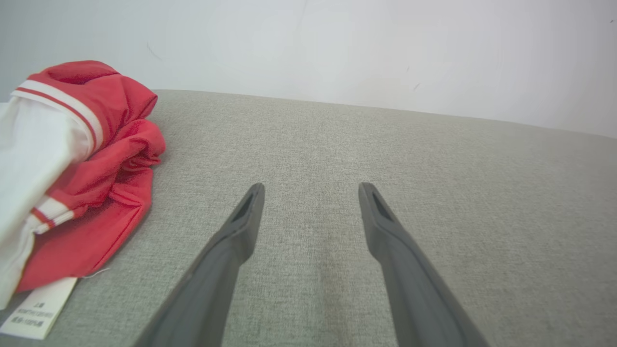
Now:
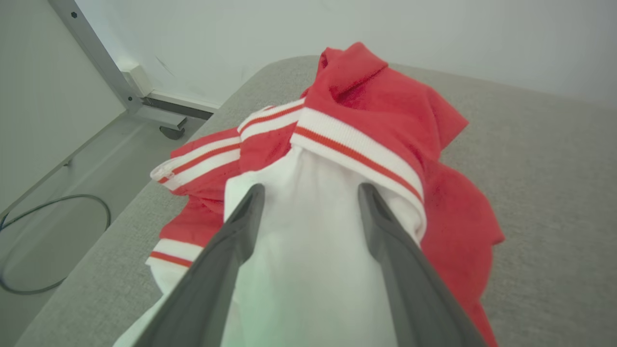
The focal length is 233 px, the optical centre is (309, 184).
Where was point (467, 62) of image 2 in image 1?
[272, 82]
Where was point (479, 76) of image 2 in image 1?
[283, 92]
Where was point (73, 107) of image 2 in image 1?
out of view
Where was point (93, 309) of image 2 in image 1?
out of view
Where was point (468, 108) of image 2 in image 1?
[235, 100]
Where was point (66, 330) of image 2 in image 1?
out of view
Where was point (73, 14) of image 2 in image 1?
out of view
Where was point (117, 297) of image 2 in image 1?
out of view
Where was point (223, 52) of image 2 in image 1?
hidden
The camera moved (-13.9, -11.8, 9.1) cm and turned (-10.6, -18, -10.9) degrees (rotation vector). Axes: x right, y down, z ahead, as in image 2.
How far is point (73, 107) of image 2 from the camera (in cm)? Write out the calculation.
Same point in image 1: out of view, so can't triangulate
Depth ~ 52.5 cm
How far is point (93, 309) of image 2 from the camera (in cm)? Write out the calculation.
Same point in image 1: out of view, so can't triangulate
Depth ~ 13.6 cm
